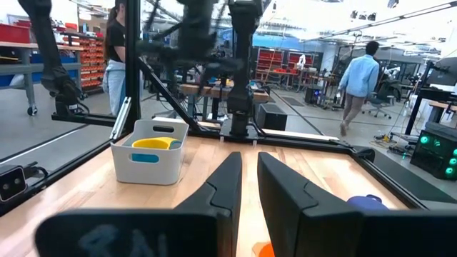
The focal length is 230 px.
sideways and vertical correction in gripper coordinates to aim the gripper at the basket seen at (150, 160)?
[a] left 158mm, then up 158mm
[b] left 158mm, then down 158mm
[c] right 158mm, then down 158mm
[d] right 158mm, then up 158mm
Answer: b
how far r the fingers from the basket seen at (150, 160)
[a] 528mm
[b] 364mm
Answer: b
